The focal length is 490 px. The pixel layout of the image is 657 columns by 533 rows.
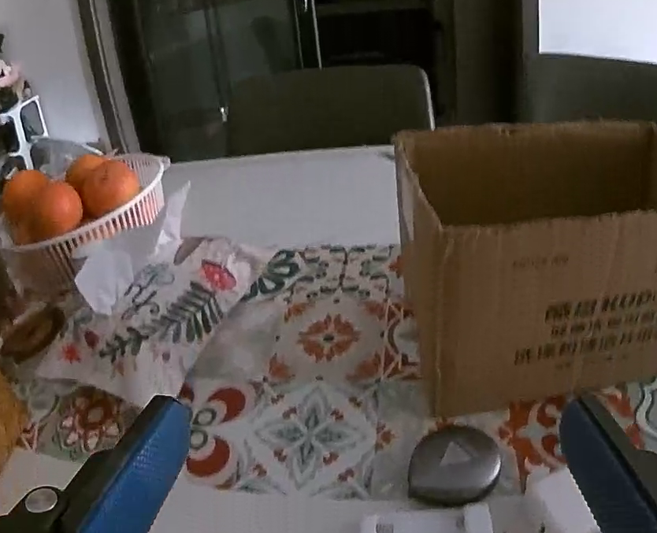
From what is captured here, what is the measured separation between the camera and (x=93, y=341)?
354mm

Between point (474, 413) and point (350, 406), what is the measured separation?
89 millimetres

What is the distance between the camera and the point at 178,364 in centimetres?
35.5

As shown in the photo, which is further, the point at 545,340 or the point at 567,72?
the point at 567,72

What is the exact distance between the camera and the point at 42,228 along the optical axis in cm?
47.2

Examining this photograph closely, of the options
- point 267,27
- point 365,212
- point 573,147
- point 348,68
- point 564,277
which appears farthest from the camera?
point 267,27

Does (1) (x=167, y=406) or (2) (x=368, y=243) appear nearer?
(1) (x=167, y=406)

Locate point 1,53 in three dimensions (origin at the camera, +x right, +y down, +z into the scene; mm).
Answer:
(-1392, -875, 1547)

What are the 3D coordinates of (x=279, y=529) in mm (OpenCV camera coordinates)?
(-33, 160, 264)

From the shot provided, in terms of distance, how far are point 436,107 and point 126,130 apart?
1215 mm

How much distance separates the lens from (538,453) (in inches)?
10.94

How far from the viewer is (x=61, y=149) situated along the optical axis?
164.3 cm

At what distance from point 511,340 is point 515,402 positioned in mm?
65

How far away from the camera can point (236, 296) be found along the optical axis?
43.6 cm

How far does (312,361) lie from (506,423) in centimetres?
16.0

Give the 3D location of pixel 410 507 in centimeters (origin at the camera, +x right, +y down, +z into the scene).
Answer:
(4.7, 14.7, 26.6)

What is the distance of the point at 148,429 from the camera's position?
96 mm

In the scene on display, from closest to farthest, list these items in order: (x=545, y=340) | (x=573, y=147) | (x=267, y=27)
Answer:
(x=545, y=340)
(x=573, y=147)
(x=267, y=27)

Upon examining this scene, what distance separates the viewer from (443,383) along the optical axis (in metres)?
0.293

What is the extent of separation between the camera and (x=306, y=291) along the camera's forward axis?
46.2 cm

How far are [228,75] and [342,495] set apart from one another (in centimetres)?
165.9

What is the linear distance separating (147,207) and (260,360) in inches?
10.84

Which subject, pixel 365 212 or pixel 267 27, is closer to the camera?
pixel 365 212
